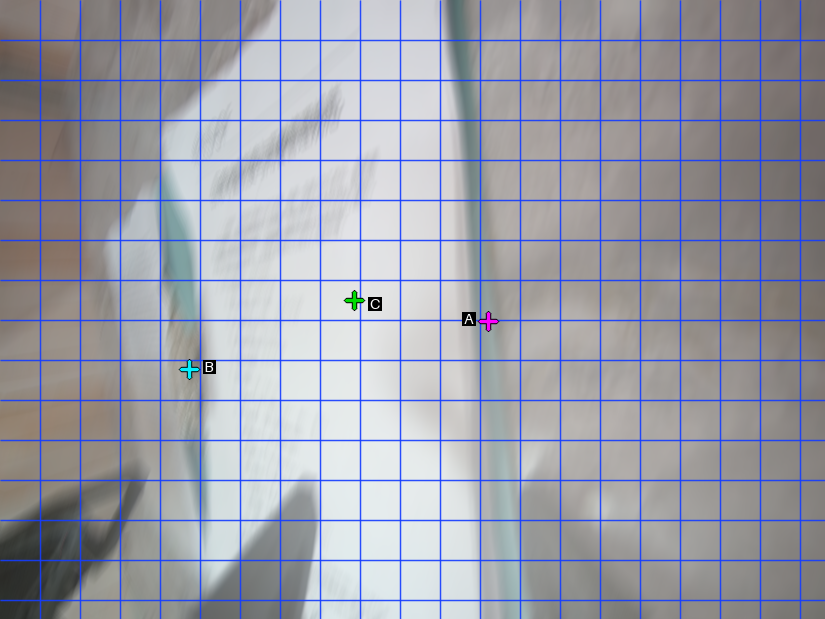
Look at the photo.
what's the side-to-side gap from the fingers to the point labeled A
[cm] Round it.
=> Right by 2 centimeters
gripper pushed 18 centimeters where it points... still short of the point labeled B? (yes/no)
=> No
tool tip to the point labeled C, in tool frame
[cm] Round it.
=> Left by 2 centimeters / up by 3 centimeters / forward by 5 centimeters
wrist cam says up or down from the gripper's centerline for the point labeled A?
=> Up
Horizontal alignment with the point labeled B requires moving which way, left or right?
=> Left
